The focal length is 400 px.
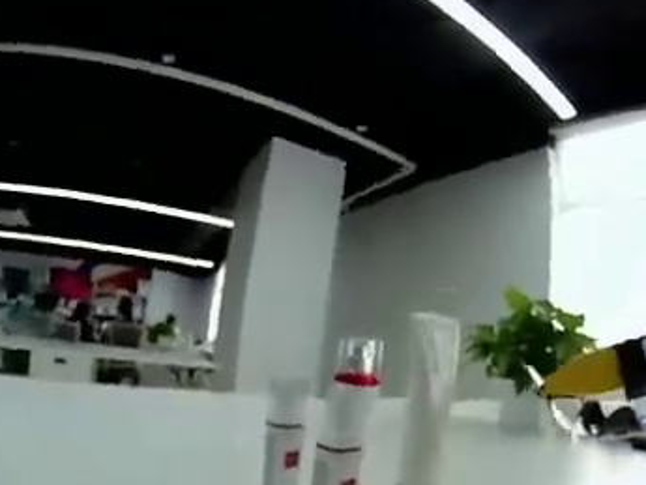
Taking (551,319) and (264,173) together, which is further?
(264,173)

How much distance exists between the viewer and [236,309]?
9.806 ft

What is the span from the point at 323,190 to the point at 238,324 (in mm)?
1346

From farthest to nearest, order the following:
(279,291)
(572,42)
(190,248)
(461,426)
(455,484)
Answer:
(190,248) → (279,291) → (572,42) → (461,426) → (455,484)

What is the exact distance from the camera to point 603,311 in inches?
77.14

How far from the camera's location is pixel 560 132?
2511 mm

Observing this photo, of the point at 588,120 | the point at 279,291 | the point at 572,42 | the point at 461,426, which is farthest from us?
the point at 279,291

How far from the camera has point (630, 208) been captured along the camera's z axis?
196.5 centimetres

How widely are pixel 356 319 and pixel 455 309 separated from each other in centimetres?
116.6

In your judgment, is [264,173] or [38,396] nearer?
[38,396]

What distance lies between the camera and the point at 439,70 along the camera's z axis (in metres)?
2.529

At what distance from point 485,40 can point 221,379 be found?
292.5 cm

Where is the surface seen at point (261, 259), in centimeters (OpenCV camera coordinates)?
(-47.2, 11.9, 302.9)

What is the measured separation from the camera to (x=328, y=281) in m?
3.327

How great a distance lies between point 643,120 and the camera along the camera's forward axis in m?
1.982

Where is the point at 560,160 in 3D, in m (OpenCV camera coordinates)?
(1.681, -0.702, 2.504)

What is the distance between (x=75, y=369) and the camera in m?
1.885

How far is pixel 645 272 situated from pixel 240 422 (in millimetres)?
2336

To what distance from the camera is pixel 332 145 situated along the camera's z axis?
3495 mm

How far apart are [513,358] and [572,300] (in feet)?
5.535

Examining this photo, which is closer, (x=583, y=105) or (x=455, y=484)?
(x=455, y=484)

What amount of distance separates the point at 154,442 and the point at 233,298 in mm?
2672

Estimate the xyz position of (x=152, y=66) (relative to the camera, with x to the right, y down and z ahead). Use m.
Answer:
(-1.159, -1.265, 2.361)
